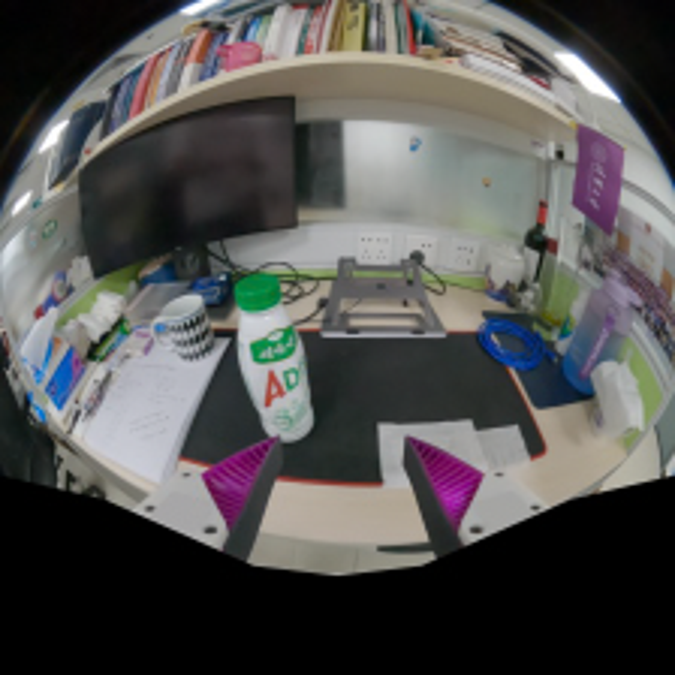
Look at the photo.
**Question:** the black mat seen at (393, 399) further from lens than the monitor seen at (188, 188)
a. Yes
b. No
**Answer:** b

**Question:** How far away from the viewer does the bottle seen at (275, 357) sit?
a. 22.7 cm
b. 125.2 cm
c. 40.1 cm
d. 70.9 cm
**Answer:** a

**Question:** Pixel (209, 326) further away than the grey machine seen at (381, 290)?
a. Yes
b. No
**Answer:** b

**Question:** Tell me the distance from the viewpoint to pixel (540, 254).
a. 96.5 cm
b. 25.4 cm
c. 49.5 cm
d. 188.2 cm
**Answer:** c

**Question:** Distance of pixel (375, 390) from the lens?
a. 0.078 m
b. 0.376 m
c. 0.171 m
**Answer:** b

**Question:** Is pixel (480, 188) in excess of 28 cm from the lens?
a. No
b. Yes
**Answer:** b

